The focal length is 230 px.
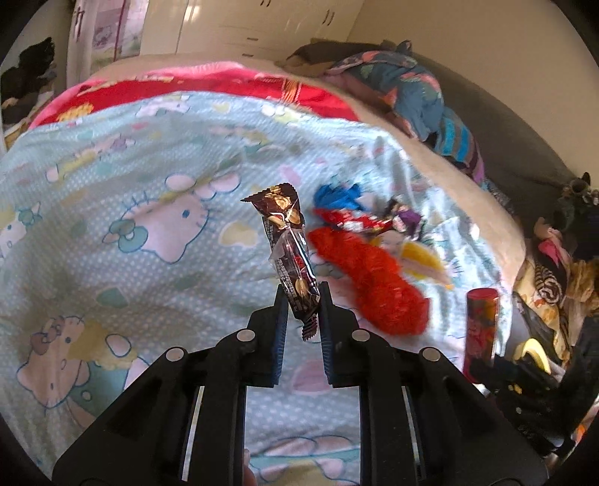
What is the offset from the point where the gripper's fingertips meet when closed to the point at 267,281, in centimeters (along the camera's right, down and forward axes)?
(-2.6, 0.1, 5.7)

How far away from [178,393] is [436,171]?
35.61 inches

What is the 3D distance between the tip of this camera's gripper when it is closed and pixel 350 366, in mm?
65

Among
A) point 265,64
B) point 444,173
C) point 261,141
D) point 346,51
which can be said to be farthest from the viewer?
point 265,64

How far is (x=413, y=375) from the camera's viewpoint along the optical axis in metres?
0.06

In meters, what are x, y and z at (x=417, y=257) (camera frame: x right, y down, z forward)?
(0.130, 0.021, 0.230)

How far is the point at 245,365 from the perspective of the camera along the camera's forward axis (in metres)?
0.07

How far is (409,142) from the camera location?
0.85 meters

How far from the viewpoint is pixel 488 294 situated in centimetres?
13.9

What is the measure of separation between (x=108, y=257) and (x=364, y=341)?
0.19 m

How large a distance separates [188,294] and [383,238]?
0.21m

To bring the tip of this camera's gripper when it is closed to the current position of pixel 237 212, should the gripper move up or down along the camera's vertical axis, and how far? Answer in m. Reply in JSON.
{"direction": "up", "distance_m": 0.058}

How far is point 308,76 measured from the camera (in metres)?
1.22

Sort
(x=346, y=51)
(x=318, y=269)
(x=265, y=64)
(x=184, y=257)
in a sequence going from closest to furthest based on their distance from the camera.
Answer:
1. (x=184, y=257)
2. (x=318, y=269)
3. (x=346, y=51)
4. (x=265, y=64)

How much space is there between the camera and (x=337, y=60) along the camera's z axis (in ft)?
3.69

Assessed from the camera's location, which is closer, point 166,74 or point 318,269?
point 318,269

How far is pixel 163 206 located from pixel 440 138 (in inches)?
46.70

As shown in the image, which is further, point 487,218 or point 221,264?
point 487,218

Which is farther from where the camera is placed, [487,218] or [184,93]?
[487,218]

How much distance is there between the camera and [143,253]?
0.16 meters

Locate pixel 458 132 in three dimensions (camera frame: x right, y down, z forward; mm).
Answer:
(813, -544, 881)

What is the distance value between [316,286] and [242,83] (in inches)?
25.54

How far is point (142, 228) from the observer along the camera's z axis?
165 millimetres

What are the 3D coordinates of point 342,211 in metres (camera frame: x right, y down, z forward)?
(0.047, -0.029, 0.249)

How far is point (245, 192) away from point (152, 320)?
0.473 ft

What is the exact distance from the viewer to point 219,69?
559 mm

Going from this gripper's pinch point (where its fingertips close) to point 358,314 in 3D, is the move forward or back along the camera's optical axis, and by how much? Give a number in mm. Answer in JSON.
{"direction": "forward", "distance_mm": 55}
